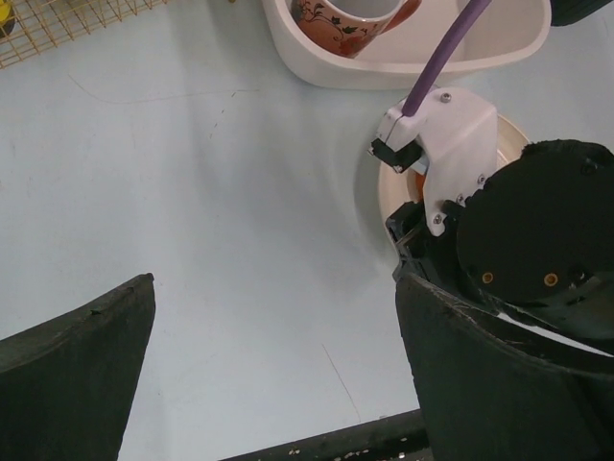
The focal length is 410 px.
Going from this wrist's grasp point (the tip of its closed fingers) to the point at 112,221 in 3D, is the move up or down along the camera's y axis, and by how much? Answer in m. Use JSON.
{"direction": "up", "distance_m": 0.027}

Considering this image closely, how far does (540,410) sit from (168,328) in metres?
0.30

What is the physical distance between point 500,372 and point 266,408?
291 mm

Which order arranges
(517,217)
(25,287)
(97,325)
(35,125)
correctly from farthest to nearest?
(35,125)
(25,287)
(517,217)
(97,325)

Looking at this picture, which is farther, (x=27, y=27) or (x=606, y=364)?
(x=27, y=27)

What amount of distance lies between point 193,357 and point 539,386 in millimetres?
297

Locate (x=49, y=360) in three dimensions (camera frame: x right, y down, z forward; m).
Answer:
(-0.051, 0.026, 0.078)

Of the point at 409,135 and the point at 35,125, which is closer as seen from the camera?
the point at 409,135

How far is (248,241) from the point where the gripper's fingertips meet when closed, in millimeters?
210

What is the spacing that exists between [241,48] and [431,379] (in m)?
0.35

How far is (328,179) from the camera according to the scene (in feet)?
1.27

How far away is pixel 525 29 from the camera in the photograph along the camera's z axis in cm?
40.7

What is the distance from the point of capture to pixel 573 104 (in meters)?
0.50

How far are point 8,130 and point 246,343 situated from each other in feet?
0.84

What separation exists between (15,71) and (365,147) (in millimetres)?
310

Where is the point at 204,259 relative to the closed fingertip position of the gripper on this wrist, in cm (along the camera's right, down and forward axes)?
(-7.4, 0.5, 19.2)

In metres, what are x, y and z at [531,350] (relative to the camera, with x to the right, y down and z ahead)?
(0.043, 0.023, 0.082)

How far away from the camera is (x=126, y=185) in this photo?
1.085 feet

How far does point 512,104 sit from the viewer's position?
473mm

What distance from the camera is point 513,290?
0.17m

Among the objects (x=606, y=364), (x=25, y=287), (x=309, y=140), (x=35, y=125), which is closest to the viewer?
(x=606, y=364)

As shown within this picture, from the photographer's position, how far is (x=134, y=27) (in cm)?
35.5

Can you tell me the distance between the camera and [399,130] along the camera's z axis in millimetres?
228

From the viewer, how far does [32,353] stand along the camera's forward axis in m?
0.07

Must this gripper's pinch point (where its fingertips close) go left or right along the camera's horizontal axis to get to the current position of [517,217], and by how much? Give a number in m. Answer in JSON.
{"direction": "right", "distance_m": 0.097}

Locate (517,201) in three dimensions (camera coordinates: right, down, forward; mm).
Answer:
(85, -12, 172)

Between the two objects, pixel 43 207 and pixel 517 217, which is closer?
pixel 517 217
